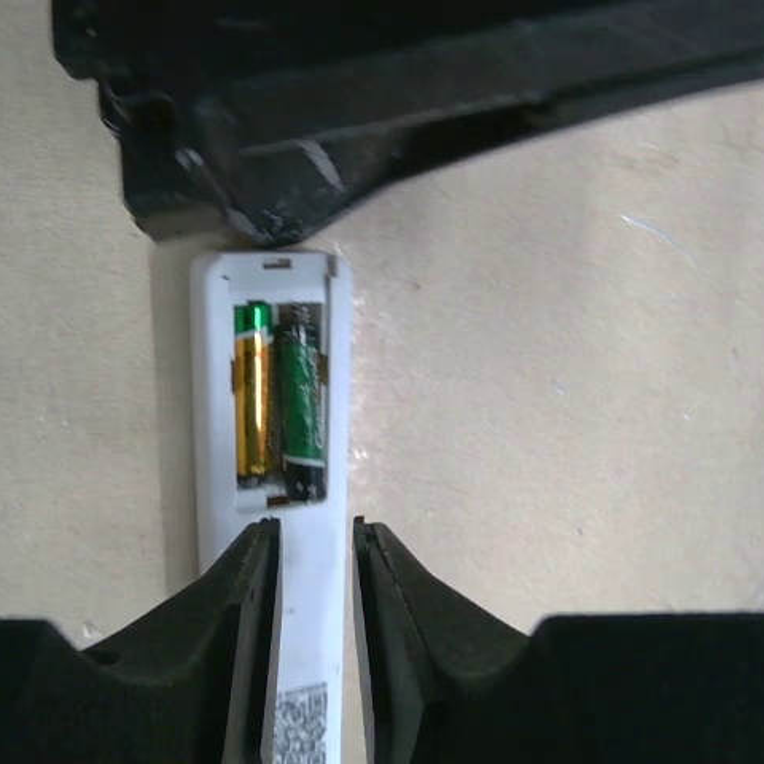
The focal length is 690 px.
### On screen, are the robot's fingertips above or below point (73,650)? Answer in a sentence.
In the frame, the robot's fingertips are above point (73,650).

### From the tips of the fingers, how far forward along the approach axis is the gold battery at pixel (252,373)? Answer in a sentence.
Along the tool axis, the gold battery at pixel (252,373) sits beyond the tool tip by 3.0 centimeters.

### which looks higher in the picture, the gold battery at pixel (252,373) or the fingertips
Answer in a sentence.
The gold battery at pixel (252,373) is higher in the picture.

